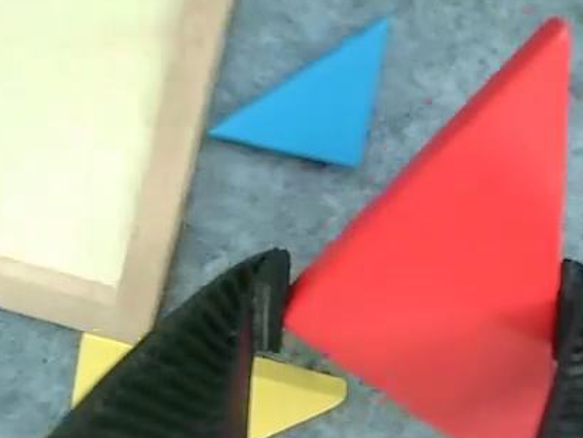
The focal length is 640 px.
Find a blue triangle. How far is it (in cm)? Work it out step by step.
Location: (315, 110)
Opposite edges: (295, 72), (355, 165)
Apparent size = sqrt((355 - 295)^2 + (165 - 72)^2) = 111 px
Actual size: about 2.5 cm
Distance = focal length * actual size / apparent size = 640 * 2.5 / 111 = 14.4 cm
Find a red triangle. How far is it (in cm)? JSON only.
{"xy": [455, 263], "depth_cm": 11.3}
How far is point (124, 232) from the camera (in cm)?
15.7
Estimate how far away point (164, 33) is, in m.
0.142
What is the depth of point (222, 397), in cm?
8.6
